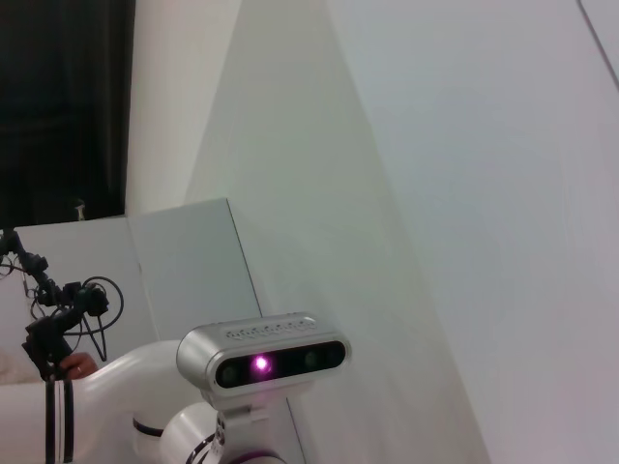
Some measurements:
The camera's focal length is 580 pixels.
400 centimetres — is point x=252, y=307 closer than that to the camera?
Yes.
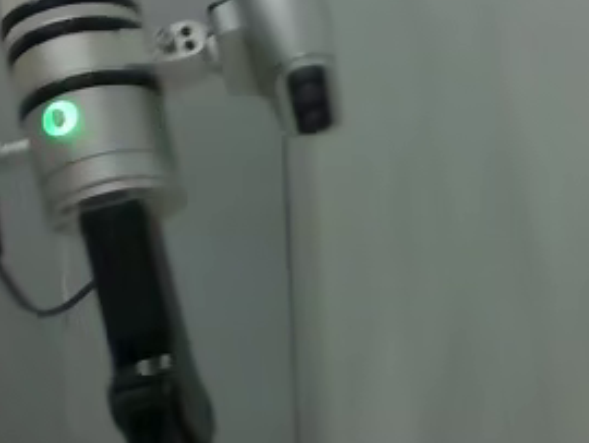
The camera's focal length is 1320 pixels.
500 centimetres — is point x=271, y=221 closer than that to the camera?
Yes.
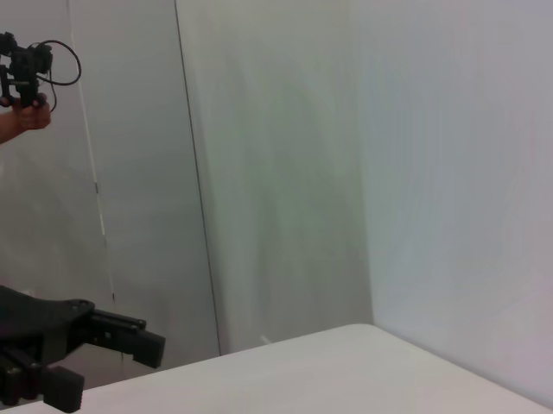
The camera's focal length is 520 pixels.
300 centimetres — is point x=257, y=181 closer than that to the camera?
Yes.
